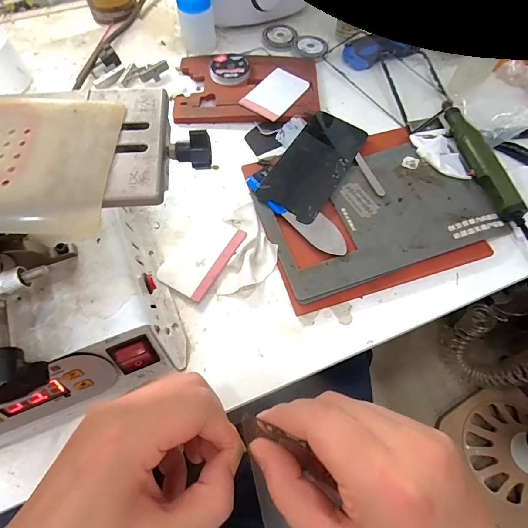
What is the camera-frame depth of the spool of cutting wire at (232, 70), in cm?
40.5
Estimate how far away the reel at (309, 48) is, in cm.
43.7
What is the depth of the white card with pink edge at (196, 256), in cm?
31.0
